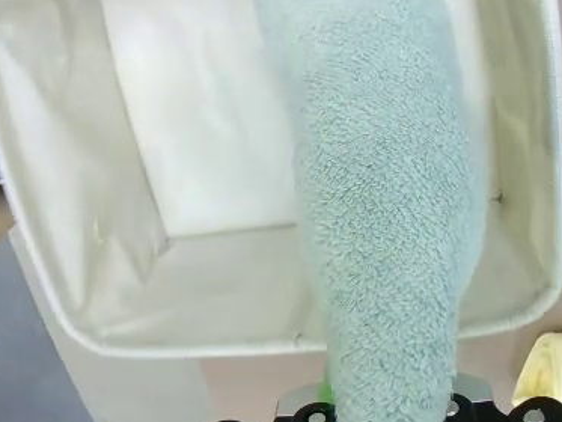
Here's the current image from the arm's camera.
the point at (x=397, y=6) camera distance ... 15.3 cm.
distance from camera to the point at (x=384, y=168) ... 12.7 cm.
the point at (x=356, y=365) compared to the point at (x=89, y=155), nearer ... The point at (x=356, y=365).
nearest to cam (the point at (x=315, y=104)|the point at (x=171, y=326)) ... The point at (x=315, y=104).
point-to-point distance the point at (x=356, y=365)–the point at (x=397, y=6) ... 10.5 cm.
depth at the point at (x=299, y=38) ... 16.0 cm.
